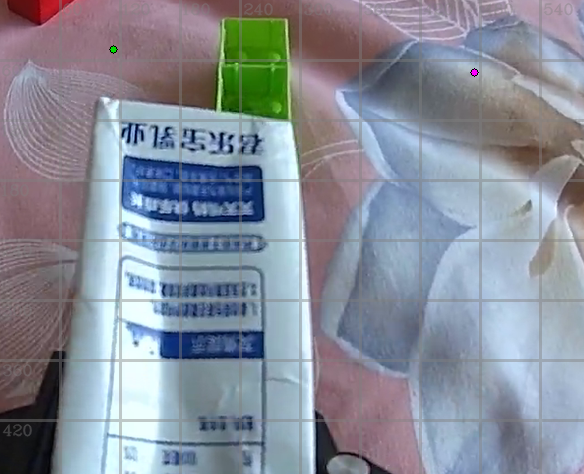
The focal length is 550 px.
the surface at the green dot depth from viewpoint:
0.187 m
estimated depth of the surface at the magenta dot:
0.203 m
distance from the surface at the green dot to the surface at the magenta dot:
0.139 m
